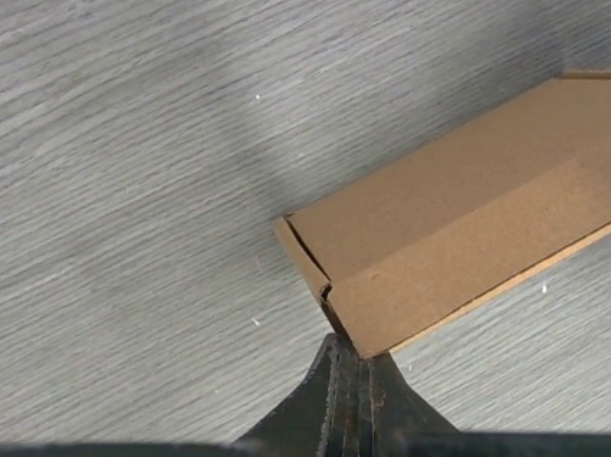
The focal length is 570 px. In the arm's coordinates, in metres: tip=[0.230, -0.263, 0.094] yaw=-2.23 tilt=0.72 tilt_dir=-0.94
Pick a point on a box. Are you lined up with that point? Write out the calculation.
Box: pixel (407, 247)
Going straight down, the gripper lands at: (309, 290)
Error right in the image ≈ 0.012 m
Error up in the image ≈ 0.028 m
Image right, in the arm's axes = (cos(yaw), sin(yaw)) = (cos(-2.23), sin(-2.23)) = (-0.612, -0.790)
Image up, in the arm's axes = (-sin(yaw), cos(yaw)) = (0.790, -0.612)
Move = error right × image right + error up × image up = 0.012 × (-0.612, -0.790) + 0.028 × (0.790, -0.612) = (0.015, -0.027) m
Target = tip + move = (0.230, -0.263) + (0.015, -0.027) = (0.245, -0.290) m
Length of the move = √(0.015² + (-0.027)²) = 0.031 m
Lined up (within 0.02 m)? 0.031 ≥ 0.02, so no
